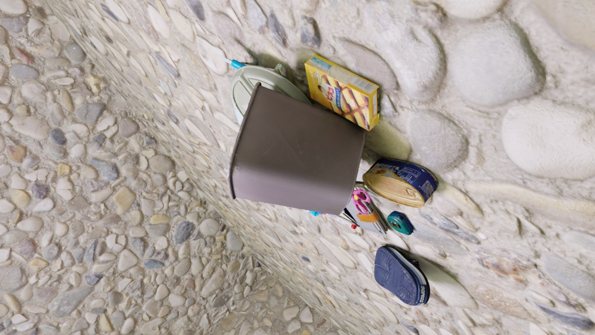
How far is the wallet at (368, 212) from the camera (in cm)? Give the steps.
Edges: (358, 188), (384, 235)
Physical size across the view ≈ 13.2 cm
Size in pixels = √((384 − 358)² + (235 − 188)²) = 54 px
Focal length ≈ 430 px
Distance from the camera = focal length × physical size / size in pixels = 430 × 13.2 / 54 = 105.1 cm
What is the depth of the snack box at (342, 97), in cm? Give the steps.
Edges: (305, 70), (379, 110)
Physical size across the view ≈ 14.5 cm
Size in pixels = √((379 − 305)² + (110 − 70)²) = 84 px
Distance from the camera = focal length × physical size / size in pixels = 430 × 14.5 / 84 = 74.2 cm
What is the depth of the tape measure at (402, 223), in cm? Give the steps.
Edges: (390, 213), (411, 234)
Physical size across the view ≈ 6.6 cm
Size in pixels = √((411 − 390)² + (234 − 213)²) = 30 px
Distance from the camera = focal length × physical size / size in pixels = 430 × 6.6 / 30 = 94.6 cm
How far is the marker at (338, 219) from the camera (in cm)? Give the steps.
Edges: (324, 213), (355, 229)
Physical size across the view ≈ 10.2 cm
Size in pixels = √((355 − 324)² + (229 − 213)²) = 35 px
Distance from the camera = focal length × physical size / size in pixels = 430 × 10.2 / 35 = 125.3 cm
